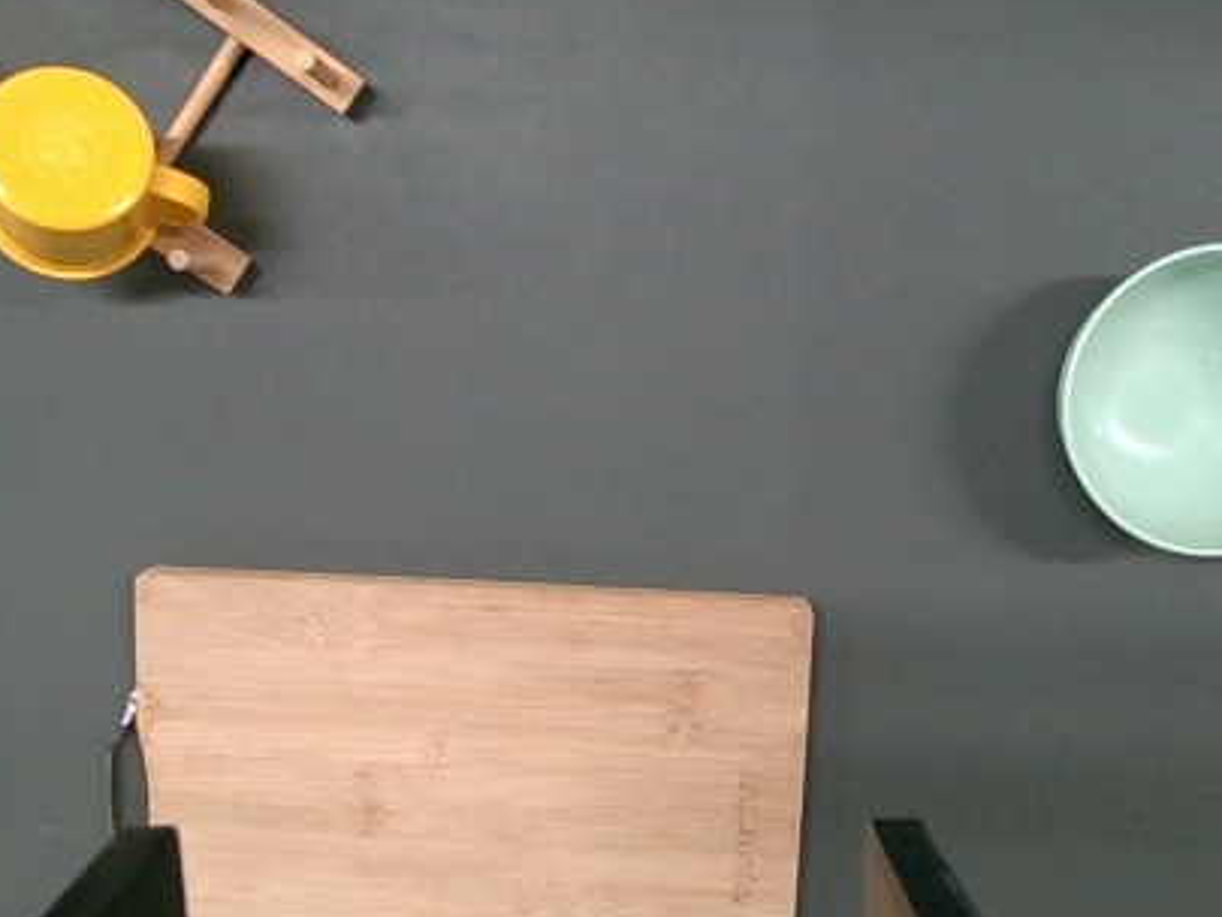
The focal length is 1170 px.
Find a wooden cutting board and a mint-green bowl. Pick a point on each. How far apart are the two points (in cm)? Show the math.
Wooden cutting board: at (478, 812), depth ≈ 58.0 cm
Mint-green bowl: at (1220, 381), depth ≈ 54.2 cm
Gap across the image ≈ 40.9 cm
Depth gap = 58.0 - 54.2 = 3.8 cm
Distance = √(gap across the image² + depth gap²) = √(40.9² + 3.8²) = 41.1 cm
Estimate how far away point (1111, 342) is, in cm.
53.8
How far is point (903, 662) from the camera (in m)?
0.574
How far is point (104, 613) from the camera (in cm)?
59.3
